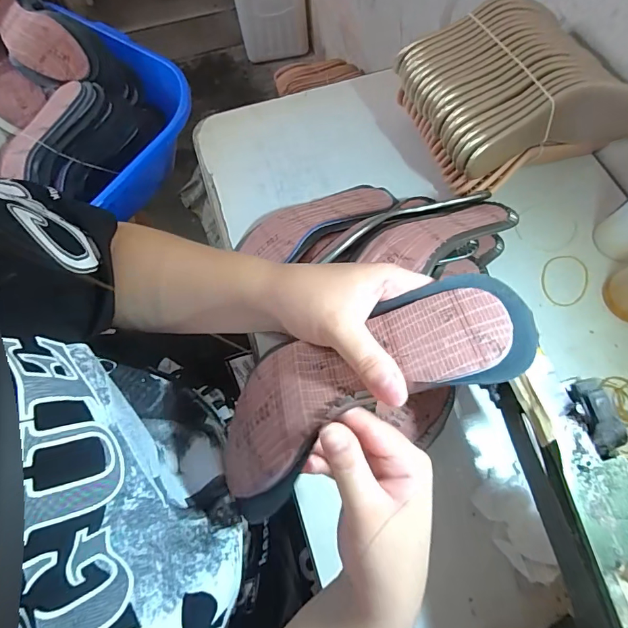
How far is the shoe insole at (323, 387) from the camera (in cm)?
27.6
